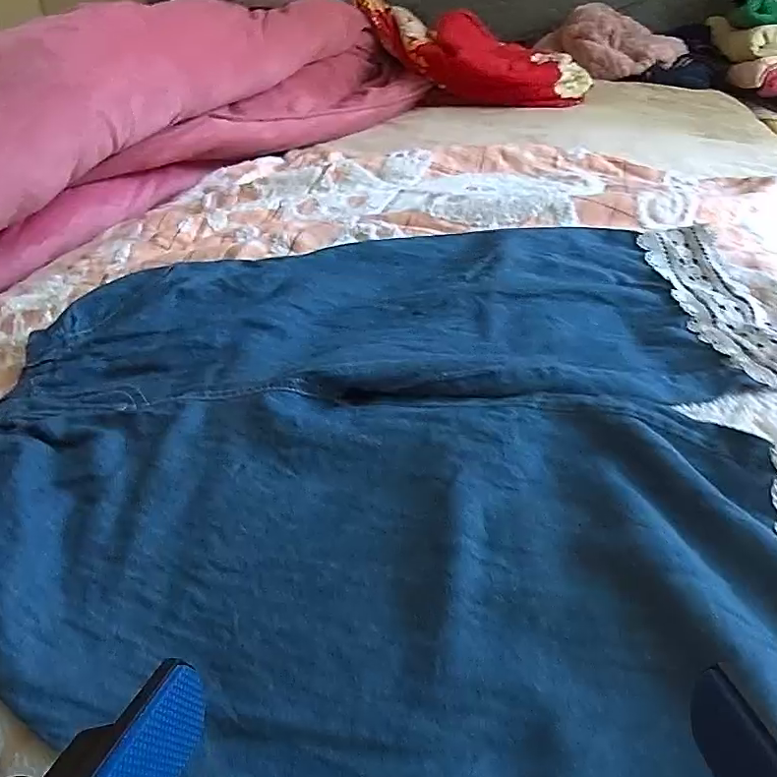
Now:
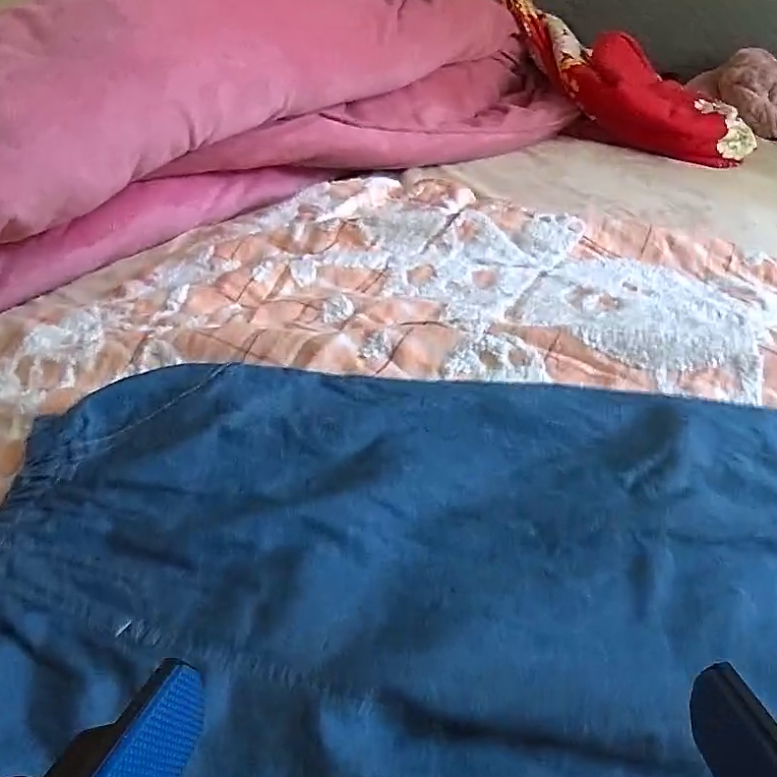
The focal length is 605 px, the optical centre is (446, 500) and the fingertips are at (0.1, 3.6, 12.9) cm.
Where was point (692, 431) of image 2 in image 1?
[512, 242]
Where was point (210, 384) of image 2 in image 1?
[164, 276]
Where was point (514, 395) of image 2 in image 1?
[381, 244]
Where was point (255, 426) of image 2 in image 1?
[201, 288]
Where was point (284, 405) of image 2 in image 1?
[219, 274]
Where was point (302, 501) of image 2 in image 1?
[240, 312]
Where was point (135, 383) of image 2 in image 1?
[107, 289]
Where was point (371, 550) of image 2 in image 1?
[290, 332]
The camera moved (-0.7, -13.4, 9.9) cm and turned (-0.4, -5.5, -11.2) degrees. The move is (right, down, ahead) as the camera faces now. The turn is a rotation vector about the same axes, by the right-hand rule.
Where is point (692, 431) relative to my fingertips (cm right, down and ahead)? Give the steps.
In image 1: (512, 242)
Lens distortion: too large to triangulate
Depth ≈ 29.3 cm
Right of the camera ≈ 12.7 cm
Down from the camera ≈ -3.6 cm
Offset = (right, down, depth) - fingertips = (12.7, -3.6, 29.3) - (0.1, 3.6, 12.9) = (12.6, -7.2, 16.4) cm
Is that point where the fingertips would close? no
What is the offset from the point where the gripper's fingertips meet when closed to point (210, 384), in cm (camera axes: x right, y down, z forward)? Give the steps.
In image 1: (164, 276)
Lens distortion: too large to triangulate
Depth ≈ 28.9 cm
Right of the camera ≈ -12.1 cm
Down from the camera ≈ -6.0 cm
Offset = (right, down, depth) - fingertips = (-12.1, -6.0, 28.9) - (0.1, 3.6, 12.9) = (-12.2, -9.6, 16.0) cm
Is that point where the fingertips would close? no
